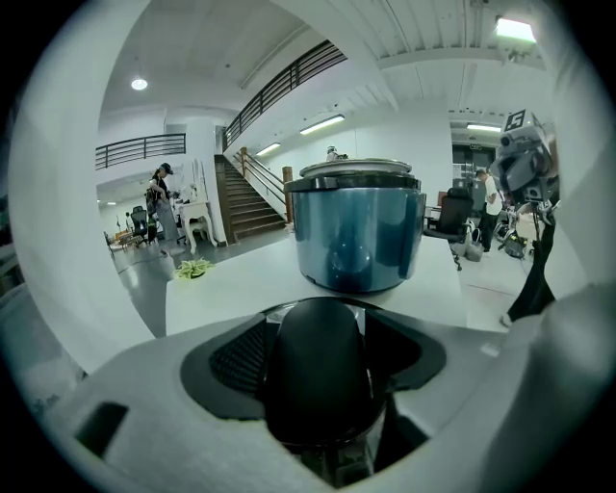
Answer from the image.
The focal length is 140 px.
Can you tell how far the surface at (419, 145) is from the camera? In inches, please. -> 82.0 in.
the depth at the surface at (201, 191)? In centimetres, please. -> 212.4 cm.
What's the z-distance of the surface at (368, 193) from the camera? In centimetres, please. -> 16.7 cm.
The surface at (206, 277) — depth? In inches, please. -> 12.8 in.
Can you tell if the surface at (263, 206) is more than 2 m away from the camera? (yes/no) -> Yes.
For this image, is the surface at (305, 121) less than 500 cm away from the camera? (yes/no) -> Yes.
